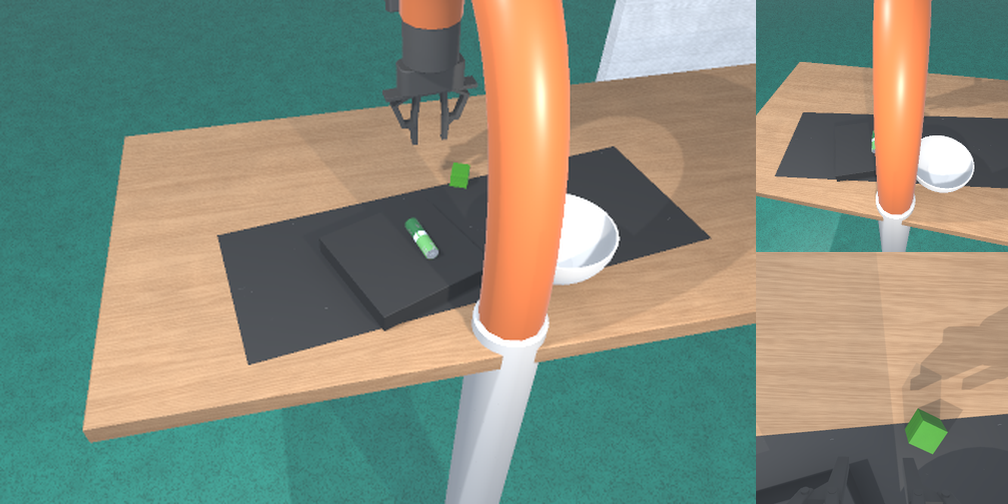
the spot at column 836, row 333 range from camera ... 221 millimeters
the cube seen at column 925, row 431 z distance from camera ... 225 millimeters
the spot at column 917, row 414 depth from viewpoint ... 241 millimeters
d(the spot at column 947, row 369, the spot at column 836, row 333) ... 107 millimeters
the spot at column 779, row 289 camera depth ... 207 millimeters
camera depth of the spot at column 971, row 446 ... 262 millimeters
